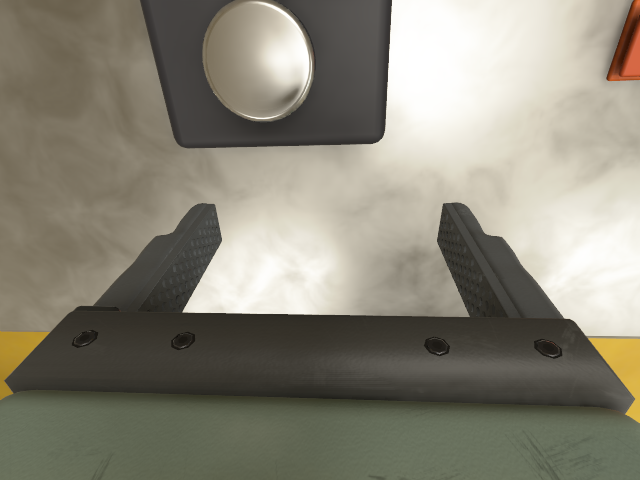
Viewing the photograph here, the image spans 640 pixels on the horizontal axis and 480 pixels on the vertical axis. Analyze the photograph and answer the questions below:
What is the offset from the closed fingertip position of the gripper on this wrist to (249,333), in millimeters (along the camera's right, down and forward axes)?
(-18, 27, -90)

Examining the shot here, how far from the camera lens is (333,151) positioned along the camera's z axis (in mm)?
300

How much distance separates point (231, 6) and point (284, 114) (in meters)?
0.06

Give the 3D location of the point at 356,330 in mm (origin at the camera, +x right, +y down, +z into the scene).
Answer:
(7, 19, 73)

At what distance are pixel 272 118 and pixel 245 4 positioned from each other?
6.0 centimetres

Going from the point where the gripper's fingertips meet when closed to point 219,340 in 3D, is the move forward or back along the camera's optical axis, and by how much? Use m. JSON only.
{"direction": "back", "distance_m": 0.091}

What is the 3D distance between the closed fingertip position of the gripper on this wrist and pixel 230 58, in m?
0.12

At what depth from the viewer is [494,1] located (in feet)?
0.79

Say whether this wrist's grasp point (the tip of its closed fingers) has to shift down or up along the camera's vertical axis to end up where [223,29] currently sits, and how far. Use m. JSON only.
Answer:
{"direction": "up", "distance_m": 0.108}

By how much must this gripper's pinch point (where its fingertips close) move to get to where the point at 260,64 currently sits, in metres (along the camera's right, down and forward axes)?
(-0.038, -0.093, 0.042)

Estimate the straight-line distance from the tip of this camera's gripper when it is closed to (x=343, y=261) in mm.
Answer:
197

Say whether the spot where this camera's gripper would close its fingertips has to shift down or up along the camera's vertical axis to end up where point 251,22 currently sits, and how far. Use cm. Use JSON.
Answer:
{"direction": "up", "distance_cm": 11.1}

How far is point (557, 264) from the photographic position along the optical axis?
0.34 m

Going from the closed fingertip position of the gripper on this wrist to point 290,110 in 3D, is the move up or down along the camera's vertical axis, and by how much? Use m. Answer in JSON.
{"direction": "up", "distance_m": 0.071}

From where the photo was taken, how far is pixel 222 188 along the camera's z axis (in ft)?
1.06

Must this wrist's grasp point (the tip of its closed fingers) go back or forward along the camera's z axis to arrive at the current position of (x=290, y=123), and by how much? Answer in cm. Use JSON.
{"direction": "forward", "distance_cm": 9.1}

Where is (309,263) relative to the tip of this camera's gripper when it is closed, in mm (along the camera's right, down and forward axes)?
(-14, 32, 197)

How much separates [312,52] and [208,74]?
6.2 cm

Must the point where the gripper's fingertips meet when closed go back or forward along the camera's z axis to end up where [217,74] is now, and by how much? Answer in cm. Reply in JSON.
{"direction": "forward", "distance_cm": 4.6}

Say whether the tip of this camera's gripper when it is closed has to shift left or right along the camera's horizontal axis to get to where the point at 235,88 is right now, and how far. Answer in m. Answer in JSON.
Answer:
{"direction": "left", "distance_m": 0.054}
